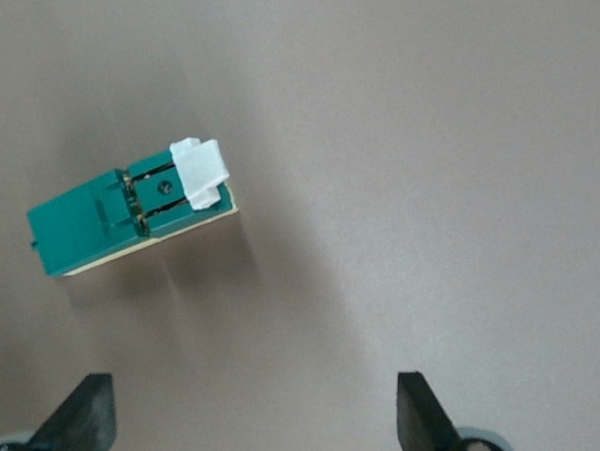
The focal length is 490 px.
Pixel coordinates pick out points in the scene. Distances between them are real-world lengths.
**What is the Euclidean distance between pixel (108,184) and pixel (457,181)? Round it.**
22 cm.

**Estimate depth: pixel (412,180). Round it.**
32 cm.

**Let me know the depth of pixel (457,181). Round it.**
32 cm.

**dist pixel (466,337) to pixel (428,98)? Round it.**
16 cm.

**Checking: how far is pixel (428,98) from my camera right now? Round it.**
32 cm.

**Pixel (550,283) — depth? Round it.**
32 cm.

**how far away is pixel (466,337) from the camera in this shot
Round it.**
32 cm.

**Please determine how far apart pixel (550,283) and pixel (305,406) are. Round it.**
18 cm.

